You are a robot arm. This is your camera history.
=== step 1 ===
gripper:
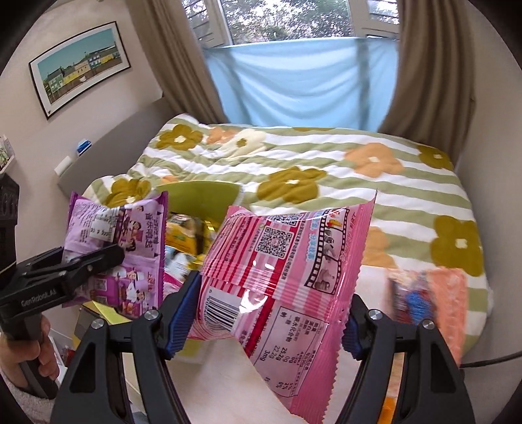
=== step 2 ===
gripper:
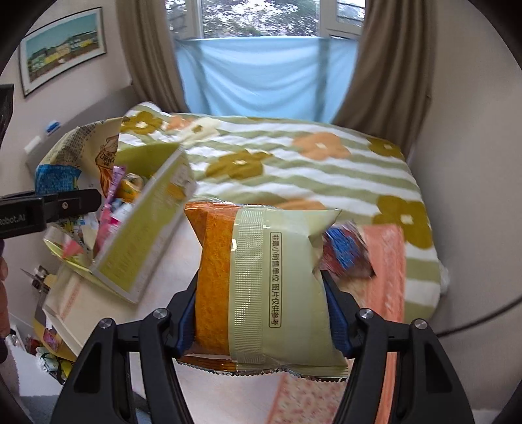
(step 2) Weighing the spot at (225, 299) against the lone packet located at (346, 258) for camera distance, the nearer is the spot at (225, 299).
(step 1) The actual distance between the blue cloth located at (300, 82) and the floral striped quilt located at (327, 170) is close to 0.777 m.
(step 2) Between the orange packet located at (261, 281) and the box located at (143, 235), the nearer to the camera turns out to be the orange packet.
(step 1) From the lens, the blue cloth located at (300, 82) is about 1.091 m away.
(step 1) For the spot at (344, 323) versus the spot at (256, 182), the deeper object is the spot at (256, 182).
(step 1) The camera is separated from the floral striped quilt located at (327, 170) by 0.805 m.
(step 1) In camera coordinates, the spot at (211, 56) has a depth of 1.090 m.
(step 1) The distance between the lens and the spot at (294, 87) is 1.139 m.
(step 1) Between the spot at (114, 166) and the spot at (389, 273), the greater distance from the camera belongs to the spot at (114, 166).
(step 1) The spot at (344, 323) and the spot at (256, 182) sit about 0.810 m from each other.
